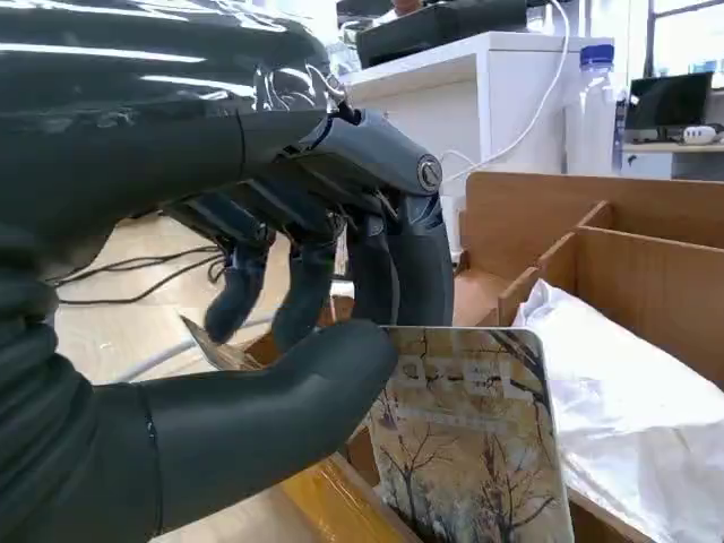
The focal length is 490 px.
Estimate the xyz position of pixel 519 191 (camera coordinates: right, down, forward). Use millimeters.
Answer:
(82, -42, 248)

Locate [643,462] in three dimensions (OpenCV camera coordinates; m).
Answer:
(0.073, 0.049, 0.120)

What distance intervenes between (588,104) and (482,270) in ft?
0.906

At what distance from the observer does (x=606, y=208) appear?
20.2 centimetres

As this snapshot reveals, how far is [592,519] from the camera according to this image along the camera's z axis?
0.105 metres

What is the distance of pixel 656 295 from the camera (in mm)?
170

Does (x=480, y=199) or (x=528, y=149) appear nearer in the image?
(x=480, y=199)

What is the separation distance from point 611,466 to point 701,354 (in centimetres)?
7.0

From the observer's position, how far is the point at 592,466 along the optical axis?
12.3 centimetres

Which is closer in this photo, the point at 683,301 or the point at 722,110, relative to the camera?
the point at 683,301

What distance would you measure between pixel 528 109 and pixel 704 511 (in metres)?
0.426

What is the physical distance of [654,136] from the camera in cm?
203.9

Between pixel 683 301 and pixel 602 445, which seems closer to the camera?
pixel 602 445

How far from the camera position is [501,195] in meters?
0.259

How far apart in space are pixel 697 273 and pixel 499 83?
0.343m

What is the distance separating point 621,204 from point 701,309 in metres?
0.060

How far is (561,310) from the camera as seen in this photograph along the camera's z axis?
0.178m

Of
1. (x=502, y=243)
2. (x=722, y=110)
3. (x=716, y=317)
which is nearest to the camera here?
(x=716, y=317)

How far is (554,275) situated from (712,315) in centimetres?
5.7

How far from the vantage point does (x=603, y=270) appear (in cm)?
18.7

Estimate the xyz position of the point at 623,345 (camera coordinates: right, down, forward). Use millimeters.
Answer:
(86, 24, 152)

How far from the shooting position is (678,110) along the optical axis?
193.4cm

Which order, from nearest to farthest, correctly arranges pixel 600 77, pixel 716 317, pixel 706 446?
1. pixel 706 446
2. pixel 716 317
3. pixel 600 77
